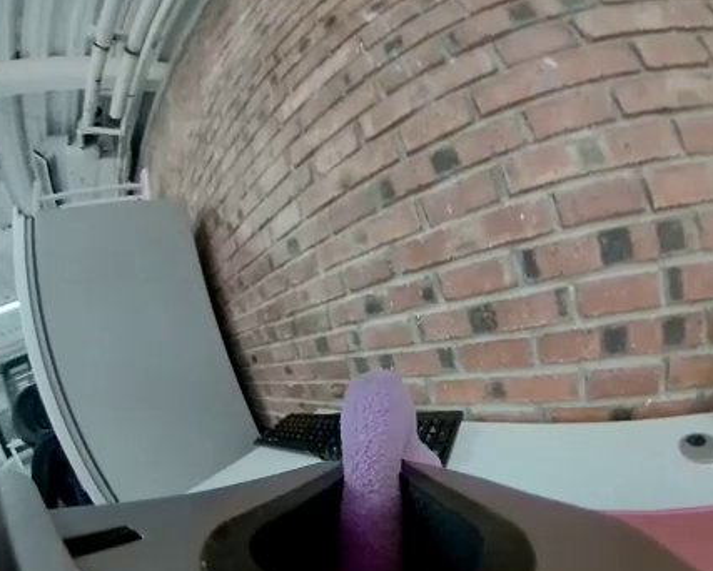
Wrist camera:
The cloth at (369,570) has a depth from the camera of 2 inches.
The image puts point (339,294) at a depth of 20 inches.
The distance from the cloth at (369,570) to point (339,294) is 18 inches.
